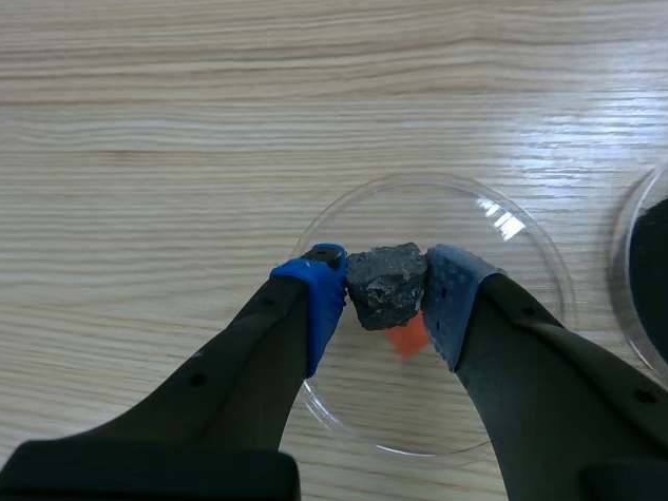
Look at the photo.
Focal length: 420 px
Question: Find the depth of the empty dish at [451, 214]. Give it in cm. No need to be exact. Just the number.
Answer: 14

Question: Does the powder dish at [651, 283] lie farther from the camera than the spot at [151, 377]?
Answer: No.

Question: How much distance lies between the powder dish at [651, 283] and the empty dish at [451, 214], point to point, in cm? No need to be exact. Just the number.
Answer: 6

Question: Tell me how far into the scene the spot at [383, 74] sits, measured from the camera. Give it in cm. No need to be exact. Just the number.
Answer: 15

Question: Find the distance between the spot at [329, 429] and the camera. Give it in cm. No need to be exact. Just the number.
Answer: 14

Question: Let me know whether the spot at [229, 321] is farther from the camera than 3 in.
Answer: Yes.

